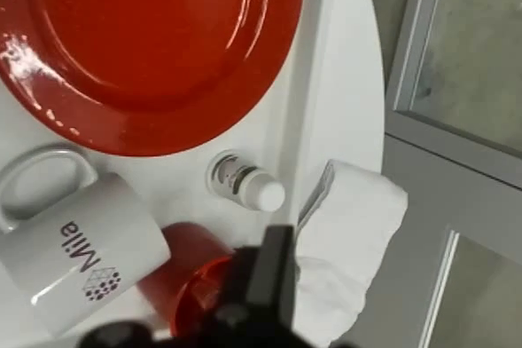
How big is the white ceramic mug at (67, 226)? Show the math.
Physical size ≈ 12.0 cm
Endpoints: (20, 157), (115, 296)
Size in pixels = √((115 − 20)² + (296 − 157)²) = 168 px
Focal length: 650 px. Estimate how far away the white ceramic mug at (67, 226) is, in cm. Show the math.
Depth = focal length × physical size ÷ size in pixels = 650 × 12.0 ÷ 168 = 46.4 cm
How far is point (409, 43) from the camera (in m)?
1.855
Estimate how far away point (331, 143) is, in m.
0.663
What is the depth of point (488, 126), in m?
2.285
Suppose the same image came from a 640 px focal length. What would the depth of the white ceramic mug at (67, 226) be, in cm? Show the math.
Depth = focal length × physical size ÷ size in pixels = 640 × 12.0 ÷ 168 = 45.7 cm
